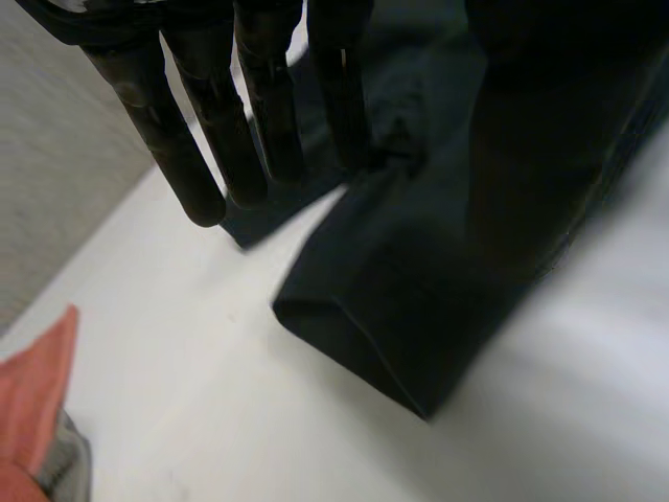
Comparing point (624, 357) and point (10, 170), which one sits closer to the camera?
point (624, 357)

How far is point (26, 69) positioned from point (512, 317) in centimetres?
75.0

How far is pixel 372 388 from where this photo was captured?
0.710 feet

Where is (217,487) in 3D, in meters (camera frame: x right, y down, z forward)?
(-0.067, 0.133, 0.232)

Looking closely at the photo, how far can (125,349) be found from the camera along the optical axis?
0.385 m

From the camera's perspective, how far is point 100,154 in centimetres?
69.2

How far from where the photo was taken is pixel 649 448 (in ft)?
0.466

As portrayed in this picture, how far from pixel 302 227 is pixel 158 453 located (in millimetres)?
194

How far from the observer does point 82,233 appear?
69.8 cm

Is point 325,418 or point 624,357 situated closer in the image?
point 624,357

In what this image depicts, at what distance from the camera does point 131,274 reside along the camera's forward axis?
0.491 metres

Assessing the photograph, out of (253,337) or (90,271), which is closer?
(253,337)

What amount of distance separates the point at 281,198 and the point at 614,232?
25.2cm

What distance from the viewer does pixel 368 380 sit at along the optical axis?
21.8 cm

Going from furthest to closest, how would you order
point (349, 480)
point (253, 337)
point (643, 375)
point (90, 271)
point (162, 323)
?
point (90, 271)
point (162, 323)
point (253, 337)
point (349, 480)
point (643, 375)

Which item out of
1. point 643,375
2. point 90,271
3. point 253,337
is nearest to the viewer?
point 643,375

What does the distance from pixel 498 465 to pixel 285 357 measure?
14.1cm

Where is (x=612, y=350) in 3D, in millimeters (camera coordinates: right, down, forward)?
(113, 39, 165)

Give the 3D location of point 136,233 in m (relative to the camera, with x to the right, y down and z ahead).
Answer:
(-0.278, -0.029, 0.571)

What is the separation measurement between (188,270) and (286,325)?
183 millimetres

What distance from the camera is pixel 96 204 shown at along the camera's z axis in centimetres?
70.3

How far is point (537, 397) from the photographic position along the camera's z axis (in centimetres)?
17.1

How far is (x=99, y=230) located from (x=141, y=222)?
16.4cm
